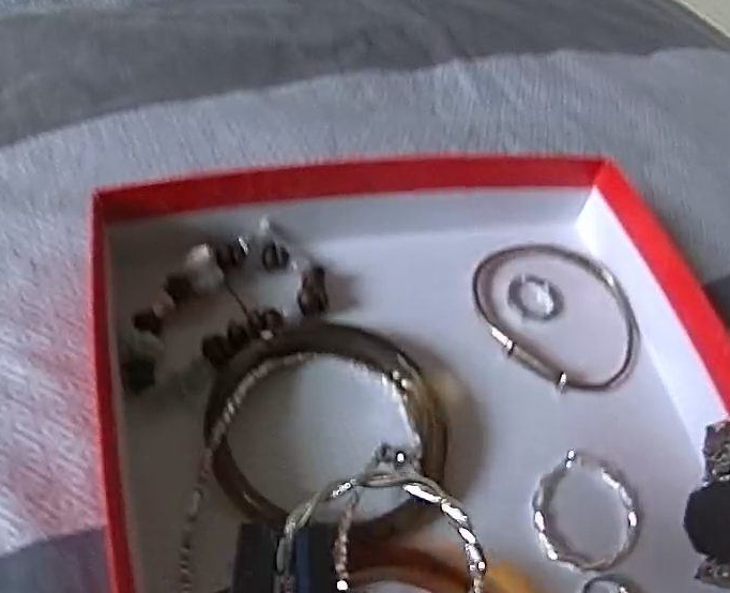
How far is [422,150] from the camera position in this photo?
29.5cm

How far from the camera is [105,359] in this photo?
0.170m

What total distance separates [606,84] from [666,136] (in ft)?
0.171

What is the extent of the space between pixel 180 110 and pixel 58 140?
5.8 cm

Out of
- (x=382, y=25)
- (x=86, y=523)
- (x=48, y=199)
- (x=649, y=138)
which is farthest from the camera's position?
(x=382, y=25)

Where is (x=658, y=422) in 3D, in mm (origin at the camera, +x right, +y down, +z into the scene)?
(113, 44, 229)

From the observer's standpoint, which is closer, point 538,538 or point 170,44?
point 538,538

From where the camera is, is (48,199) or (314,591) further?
(48,199)

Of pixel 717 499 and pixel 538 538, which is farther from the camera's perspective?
pixel 538 538

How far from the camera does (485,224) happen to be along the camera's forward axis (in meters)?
0.271

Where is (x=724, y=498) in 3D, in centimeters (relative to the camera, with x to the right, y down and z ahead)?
(8.9, 4.6, 13.8)

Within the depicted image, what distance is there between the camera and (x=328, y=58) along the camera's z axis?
1.119 ft

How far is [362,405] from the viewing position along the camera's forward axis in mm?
210

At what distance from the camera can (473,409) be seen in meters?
0.218

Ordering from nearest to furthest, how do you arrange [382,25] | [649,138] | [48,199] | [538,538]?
[538,538] < [48,199] < [649,138] < [382,25]

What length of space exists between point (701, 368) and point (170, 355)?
0.191m

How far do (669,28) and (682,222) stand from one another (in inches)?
11.28

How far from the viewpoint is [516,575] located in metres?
0.183

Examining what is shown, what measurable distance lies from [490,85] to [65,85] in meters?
0.226

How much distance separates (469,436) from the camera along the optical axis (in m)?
0.211

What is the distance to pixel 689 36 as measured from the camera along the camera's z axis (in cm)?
48.8

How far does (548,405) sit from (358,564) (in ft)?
0.304

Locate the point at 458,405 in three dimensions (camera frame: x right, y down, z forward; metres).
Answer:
(0.032, 0.036, 0.218)
